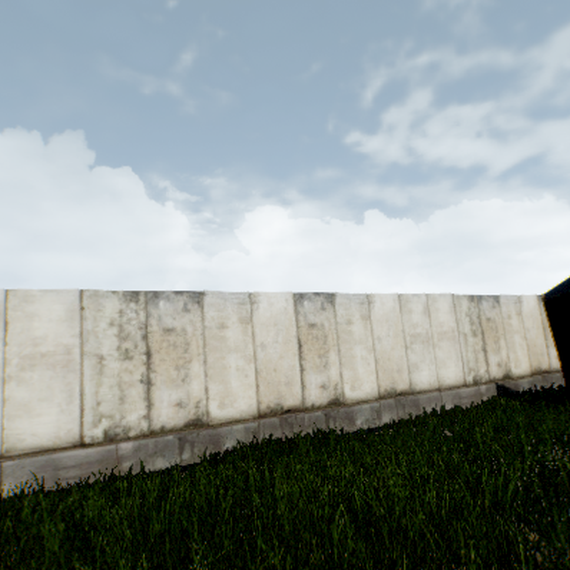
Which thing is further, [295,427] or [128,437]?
[295,427]

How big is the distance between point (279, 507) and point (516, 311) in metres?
14.1

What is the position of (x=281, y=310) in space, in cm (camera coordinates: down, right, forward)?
(64, -7, 1146)

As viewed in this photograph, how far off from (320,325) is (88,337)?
550 centimetres

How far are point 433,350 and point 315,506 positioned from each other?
32.0 feet

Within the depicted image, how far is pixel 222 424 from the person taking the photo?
10170mm

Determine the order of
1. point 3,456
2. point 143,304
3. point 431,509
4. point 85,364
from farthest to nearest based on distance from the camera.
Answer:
point 143,304
point 85,364
point 3,456
point 431,509

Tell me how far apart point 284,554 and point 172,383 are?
20.6 feet

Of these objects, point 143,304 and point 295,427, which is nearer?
point 143,304

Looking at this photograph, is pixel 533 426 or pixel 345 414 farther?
pixel 345 414

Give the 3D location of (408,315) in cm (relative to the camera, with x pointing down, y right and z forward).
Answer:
(94, 375, 1362)

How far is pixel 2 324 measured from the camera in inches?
336

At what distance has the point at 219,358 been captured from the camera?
10.4 meters

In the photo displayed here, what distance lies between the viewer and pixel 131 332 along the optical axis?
959cm

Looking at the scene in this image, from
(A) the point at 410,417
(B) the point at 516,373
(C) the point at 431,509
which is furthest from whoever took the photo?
(B) the point at 516,373

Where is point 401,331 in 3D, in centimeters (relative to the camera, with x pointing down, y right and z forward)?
(139, 346, 1335)

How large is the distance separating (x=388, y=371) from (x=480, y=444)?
564cm

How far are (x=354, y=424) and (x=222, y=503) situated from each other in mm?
6567

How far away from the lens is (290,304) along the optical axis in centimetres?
1162

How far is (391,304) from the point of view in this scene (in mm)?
13359

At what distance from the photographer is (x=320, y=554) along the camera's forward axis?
408 centimetres

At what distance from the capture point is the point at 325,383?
1170 centimetres

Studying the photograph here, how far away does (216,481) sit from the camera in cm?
699
